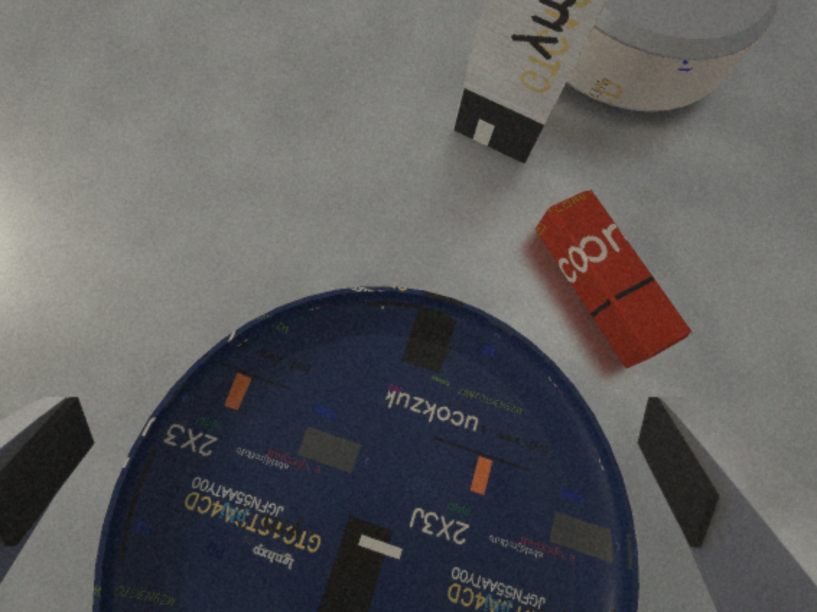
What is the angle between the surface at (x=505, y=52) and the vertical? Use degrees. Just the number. 0
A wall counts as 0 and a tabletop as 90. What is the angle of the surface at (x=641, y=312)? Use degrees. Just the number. 90
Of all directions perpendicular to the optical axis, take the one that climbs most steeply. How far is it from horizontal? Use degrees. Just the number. 18
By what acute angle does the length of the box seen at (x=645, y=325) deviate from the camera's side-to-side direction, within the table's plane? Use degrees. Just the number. 62
